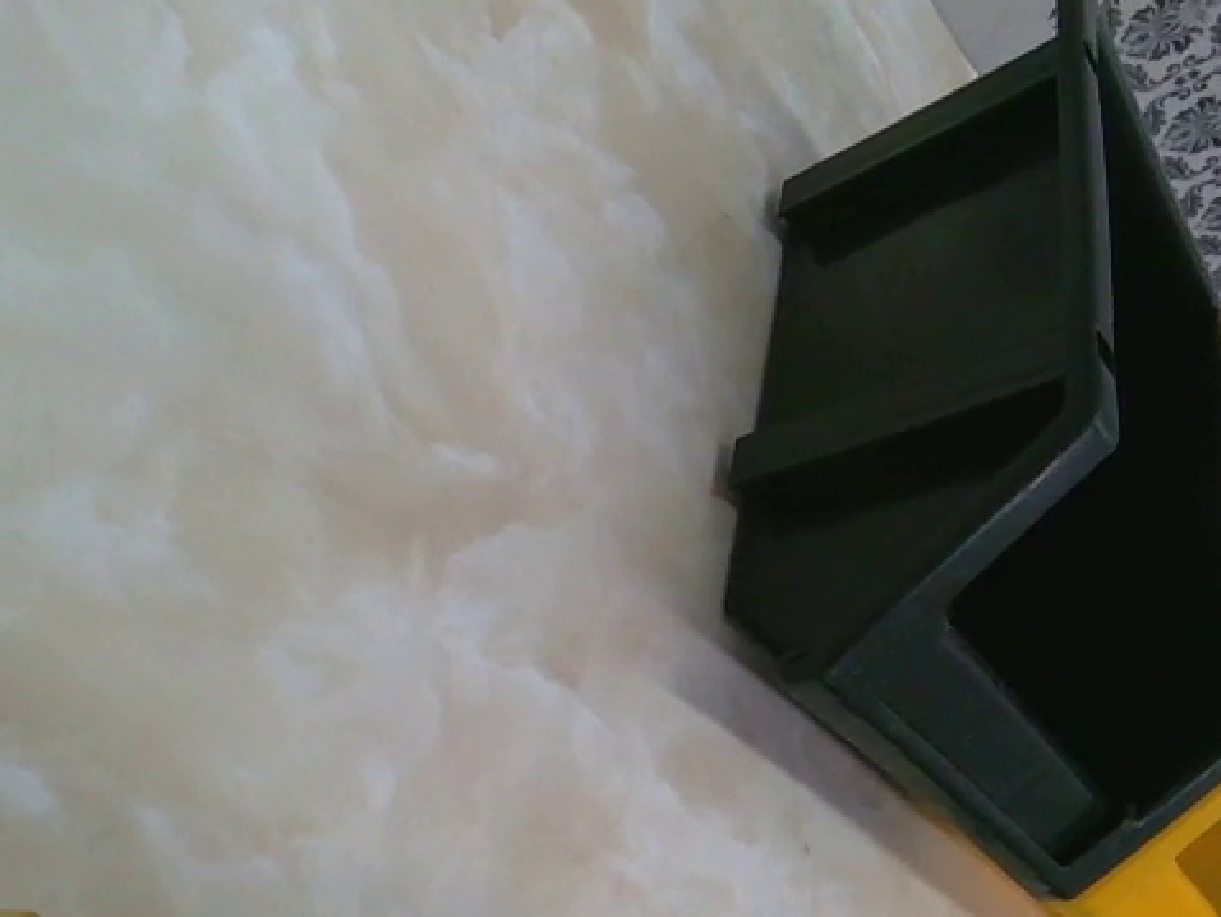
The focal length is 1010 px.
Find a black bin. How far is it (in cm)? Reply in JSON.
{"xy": [979, 466], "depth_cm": 17.6}
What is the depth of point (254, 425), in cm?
13.9
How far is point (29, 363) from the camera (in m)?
0.118
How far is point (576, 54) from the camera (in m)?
0.215
